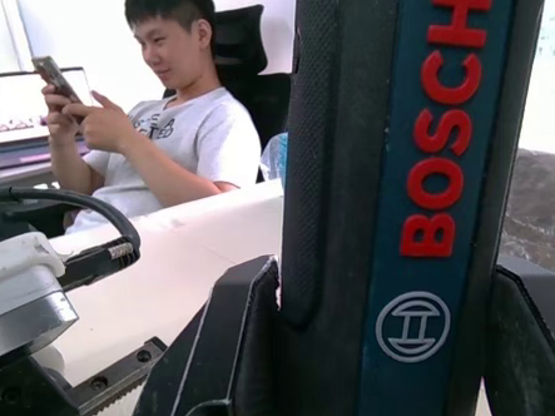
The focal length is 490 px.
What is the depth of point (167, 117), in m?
1.092
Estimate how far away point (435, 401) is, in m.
0.078
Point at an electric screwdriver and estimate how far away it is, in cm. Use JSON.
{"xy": [414, 49], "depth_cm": 6.1}
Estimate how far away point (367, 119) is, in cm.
6.4
